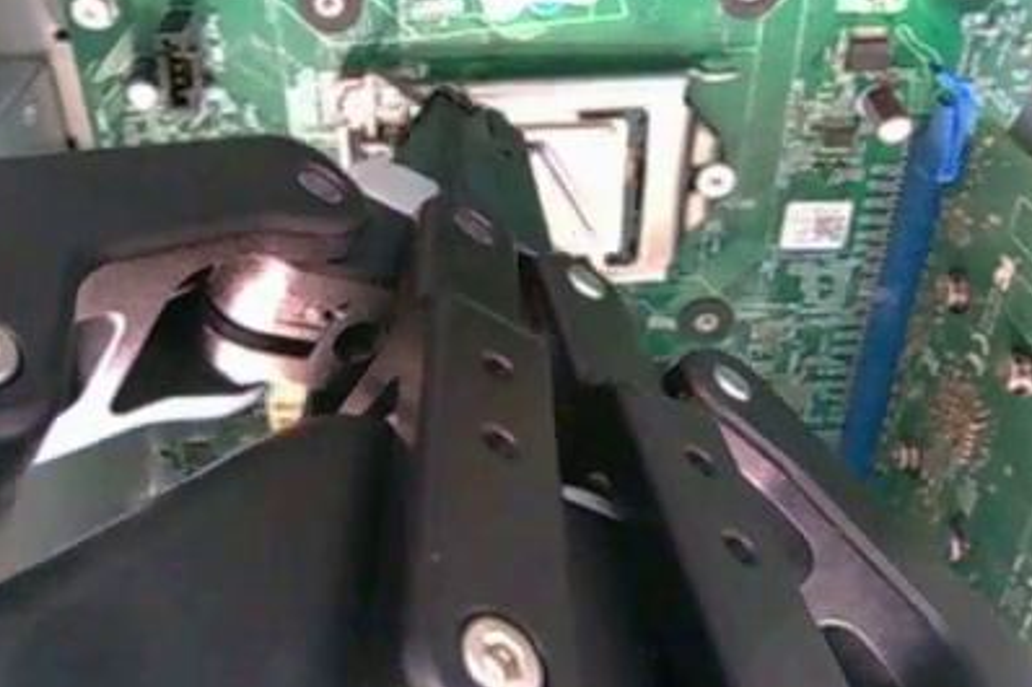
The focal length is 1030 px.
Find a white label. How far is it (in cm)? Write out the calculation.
Pixel: (812, 224)
Opposite edges: (781, 225), (851, 225)
Size in pixels = 851 - 781 = 70 px
Actual size ≈ 1.4 cm
Depth = focal length · actual size / size in pixels = 1030 · 1.4 / 70 = 20.6 cm
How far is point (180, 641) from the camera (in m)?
0.063
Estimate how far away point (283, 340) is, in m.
0.113
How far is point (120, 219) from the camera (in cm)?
9.2
